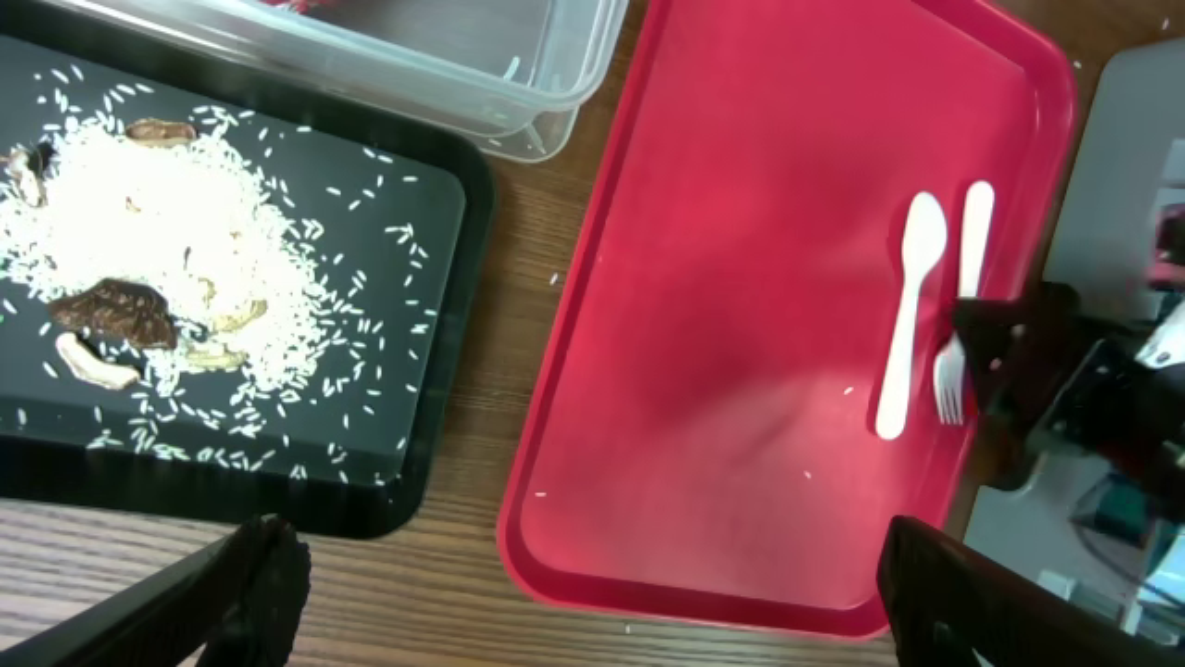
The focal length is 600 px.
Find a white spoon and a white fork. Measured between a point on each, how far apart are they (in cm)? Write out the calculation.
White spoon: at (923, 243), depth ≈ 37.5 cm
White fork: at (982, 195), depth ≈ 38.5 cm
Gap in the image plane ≈ 5.5 cm
Depth gap = 38.5 − 37.5 = 1.0 cm
Total distance = √(gap in the image plane² + depth gap²) = √(5.5² + 1.0²) = 5.6 cm
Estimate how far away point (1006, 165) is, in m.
0.396
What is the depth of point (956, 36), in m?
0.372
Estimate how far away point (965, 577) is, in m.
0.073
